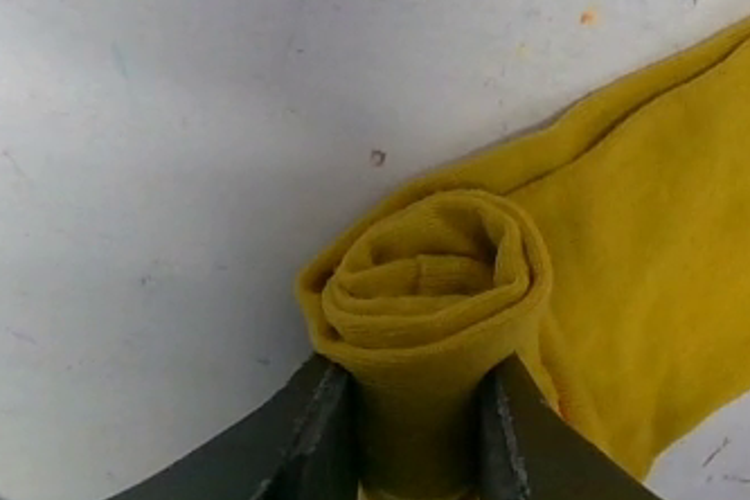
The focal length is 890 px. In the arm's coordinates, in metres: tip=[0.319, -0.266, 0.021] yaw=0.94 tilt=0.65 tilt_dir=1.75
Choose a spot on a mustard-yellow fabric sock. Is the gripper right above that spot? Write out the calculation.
Mustard-yellow fabric sock: pixel (670, 244)
Spot straight below the gripper: (423, 355)
Offset right in the picture: about 0.052 m
Offset up in the picture: about 0.010 m
Picture right, in the arm's axes = (cos(yaw), sin(yaw)) = (cos(0.94), sin(0.94)) = (0.590, 0.808)
Picture up, in the arm's axes = (-sin(yaw), cos(yaw)) = (-0.808, 0.590)
Move = offset right * picture right + offset up * picture up = 0.052 * (0.590, 0.808) + 0.010 * (-0.808, 0.590) = (0.023, 0.048) m
New position = tip + move = (0.319, -0.266) + (0.023, 0.048) = (0.342, -0.218) m
Distance to move = sqrt(0.023^2 + 0.048^2) = 0.053 m
Lined up (within 0.02 m)? 0.053 >= 0.02, so no
